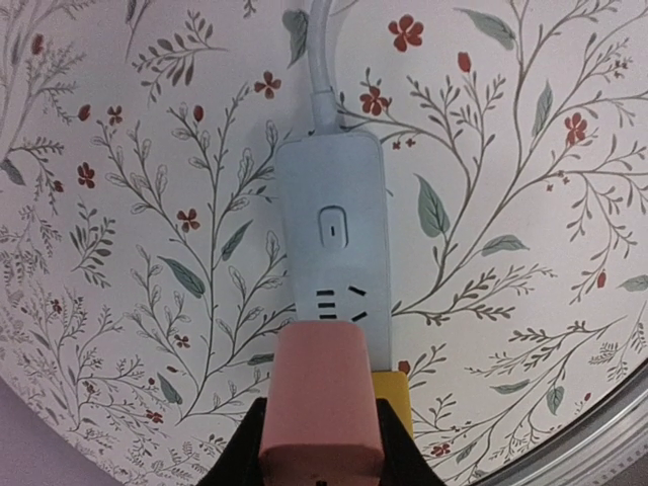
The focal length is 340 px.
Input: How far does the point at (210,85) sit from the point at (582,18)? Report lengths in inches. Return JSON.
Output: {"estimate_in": 7.6}
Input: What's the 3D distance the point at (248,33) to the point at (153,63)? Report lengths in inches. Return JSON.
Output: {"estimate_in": 2.2}
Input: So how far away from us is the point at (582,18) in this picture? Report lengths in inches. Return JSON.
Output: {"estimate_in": 4.5}
